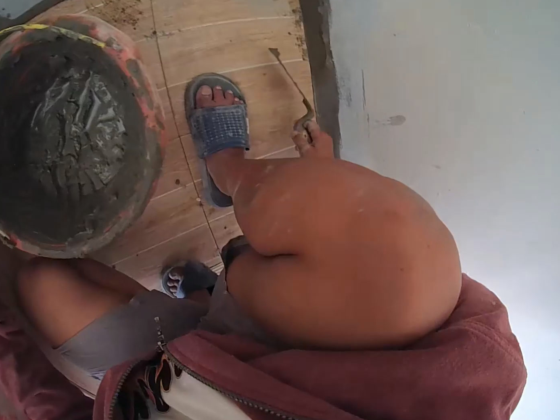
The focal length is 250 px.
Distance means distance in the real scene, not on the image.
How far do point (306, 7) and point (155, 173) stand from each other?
483mm

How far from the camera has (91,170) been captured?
31.0cm

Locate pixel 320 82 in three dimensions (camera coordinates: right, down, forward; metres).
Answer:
(0.090, -0.284, 0.496)

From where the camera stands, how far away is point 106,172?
0.322m

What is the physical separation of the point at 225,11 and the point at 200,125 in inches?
9.38

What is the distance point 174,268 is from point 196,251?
0.066m

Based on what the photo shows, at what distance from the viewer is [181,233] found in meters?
0.515

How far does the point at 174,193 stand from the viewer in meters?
0.473

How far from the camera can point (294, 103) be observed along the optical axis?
51.2 centimetres

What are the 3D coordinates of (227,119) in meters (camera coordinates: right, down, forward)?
(-0.092, -0.156, 0.404)

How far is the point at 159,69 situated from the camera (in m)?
0.353

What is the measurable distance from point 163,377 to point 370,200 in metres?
0.207

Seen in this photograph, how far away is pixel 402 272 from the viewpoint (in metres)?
0.115

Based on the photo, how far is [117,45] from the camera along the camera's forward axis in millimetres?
163

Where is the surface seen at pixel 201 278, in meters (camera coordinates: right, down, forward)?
(-0.189, 0.165, 0.564)

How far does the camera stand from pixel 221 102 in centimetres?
40.6
